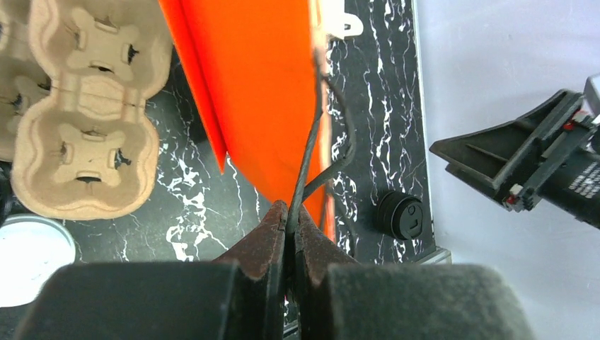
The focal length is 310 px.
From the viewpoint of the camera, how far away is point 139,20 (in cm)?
29.7

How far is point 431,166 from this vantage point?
2.229 feet

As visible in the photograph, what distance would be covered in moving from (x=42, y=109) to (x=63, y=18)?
0.077 m

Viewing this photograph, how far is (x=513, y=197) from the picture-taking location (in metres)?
0.286

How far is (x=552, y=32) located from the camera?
18.79 inches

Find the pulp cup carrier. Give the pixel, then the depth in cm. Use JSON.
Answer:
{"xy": [78, 120], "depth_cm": 27.1}

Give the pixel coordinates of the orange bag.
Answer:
[255,85]

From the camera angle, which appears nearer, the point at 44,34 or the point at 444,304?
the point at 444,304

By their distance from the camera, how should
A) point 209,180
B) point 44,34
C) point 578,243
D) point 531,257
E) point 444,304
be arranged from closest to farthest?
1. point 444,304
2. point 44,34
3. point 209,180
4. point 578,243
5. point 531,257

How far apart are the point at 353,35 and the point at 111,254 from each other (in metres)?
0.475

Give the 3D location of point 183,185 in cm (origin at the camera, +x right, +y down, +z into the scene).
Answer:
(-14.6, 1.6, 40.3)

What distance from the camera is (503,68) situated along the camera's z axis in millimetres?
542

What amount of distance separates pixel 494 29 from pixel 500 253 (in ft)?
1.439

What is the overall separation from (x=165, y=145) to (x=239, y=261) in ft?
1.142

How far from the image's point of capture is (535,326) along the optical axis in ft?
1.995

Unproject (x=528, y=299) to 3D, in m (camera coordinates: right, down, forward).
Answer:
(0.468, 0.253, 0.604)

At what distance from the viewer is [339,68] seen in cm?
52.5

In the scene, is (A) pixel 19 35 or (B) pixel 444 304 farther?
(A) pixel 19 35

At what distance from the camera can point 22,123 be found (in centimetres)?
23.5
